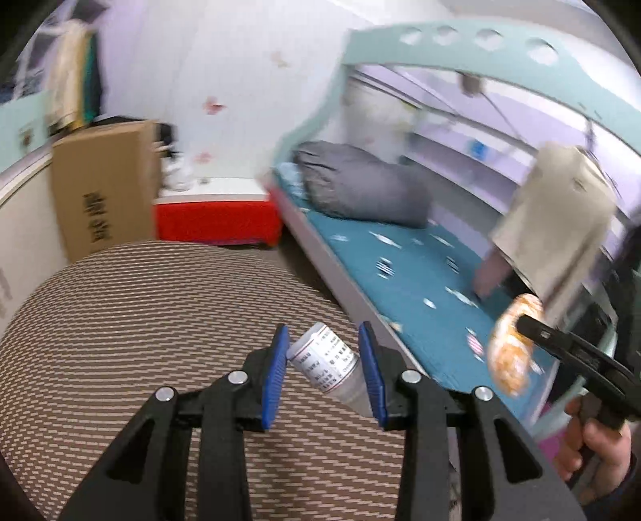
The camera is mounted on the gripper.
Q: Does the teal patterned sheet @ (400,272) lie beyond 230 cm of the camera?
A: No.
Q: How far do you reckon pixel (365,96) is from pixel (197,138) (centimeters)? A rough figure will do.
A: 126
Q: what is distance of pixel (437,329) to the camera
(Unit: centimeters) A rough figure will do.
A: 80
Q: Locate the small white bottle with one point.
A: (326,363)
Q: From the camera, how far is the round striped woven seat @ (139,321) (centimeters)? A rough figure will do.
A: 24
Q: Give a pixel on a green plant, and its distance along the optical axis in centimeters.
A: Not visible.
